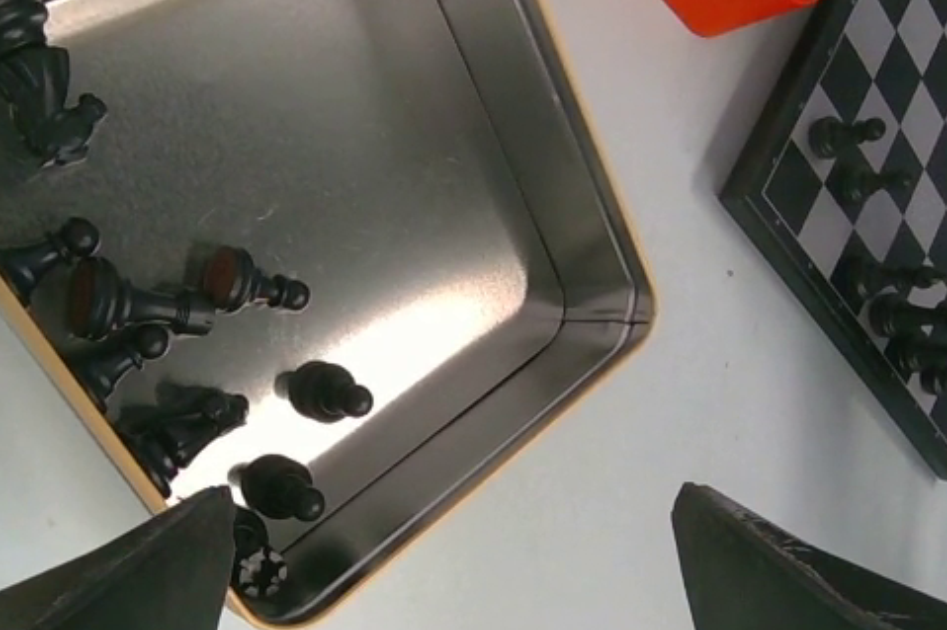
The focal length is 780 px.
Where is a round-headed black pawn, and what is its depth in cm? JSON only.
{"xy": [325, 392], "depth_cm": 25.9}
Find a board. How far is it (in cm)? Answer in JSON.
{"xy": [940, 40], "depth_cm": 44.2}
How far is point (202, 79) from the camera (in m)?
0.239
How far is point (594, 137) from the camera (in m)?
0.259
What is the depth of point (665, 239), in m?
0.364
